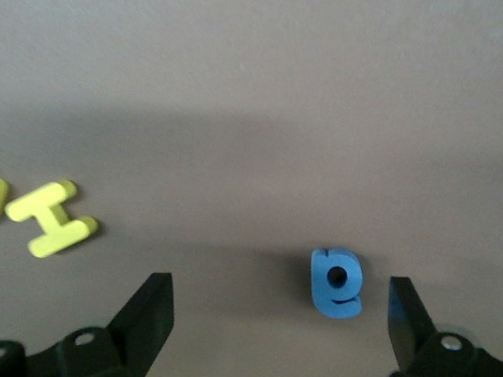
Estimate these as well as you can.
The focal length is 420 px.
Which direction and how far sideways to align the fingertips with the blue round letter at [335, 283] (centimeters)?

right 2.4 cm

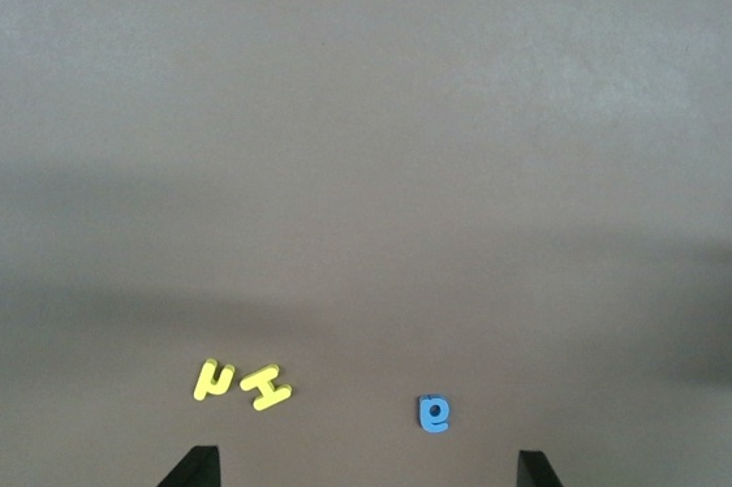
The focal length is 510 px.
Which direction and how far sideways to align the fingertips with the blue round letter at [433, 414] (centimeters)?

right 3.6 cm

